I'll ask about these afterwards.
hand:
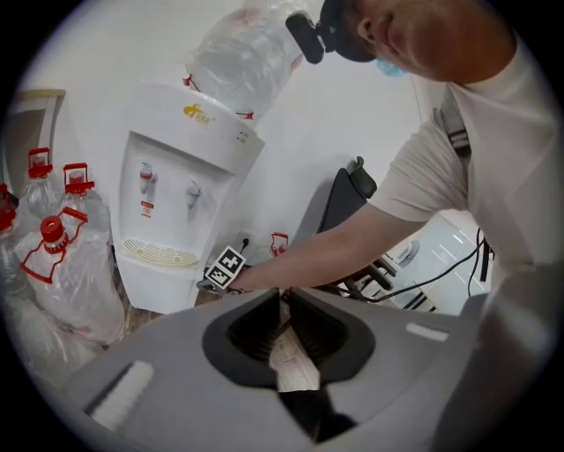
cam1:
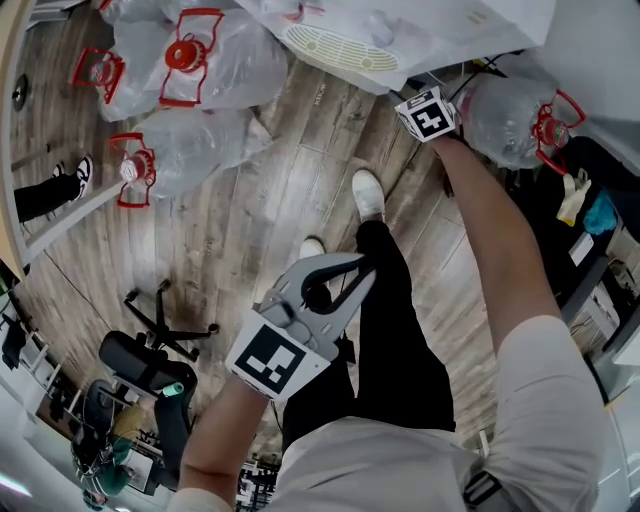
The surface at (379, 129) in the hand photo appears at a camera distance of 68 cm.
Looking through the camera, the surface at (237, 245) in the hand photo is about 77 cm away.
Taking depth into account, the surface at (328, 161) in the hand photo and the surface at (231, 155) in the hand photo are 60 cm apart.
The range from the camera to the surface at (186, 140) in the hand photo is 19 cm.
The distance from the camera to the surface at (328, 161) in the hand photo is 68 cm.
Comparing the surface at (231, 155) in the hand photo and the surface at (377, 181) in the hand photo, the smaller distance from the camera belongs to the surface at (231, 155) in the hand photo.
